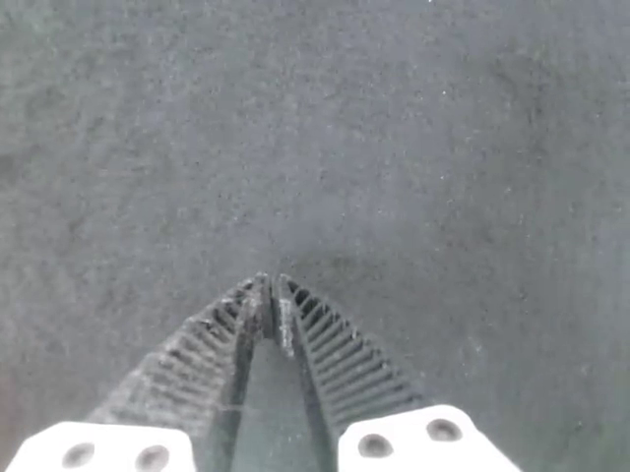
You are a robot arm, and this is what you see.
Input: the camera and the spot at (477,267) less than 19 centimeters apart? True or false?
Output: true
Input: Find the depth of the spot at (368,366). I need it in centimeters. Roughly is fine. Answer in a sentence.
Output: The distance from the camera to the spot at (368,366) is 9 centimeters.
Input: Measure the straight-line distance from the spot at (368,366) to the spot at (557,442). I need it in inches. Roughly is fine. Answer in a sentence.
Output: The actual distance between the spot at (368,366) and the spot at (557,442) is close to 4 inches.
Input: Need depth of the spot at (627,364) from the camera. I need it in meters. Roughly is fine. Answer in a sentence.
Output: Seen from the camera, the spot at (627,364) lies at a depth of 0.15 meters.
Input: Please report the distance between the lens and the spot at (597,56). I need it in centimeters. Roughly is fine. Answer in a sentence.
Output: The camera is separated from the spot at (597,56) by 15 centimeters.
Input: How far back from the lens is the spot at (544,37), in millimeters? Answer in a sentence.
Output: The camera is separated from the spot at (544,37) by 151 millimeters.
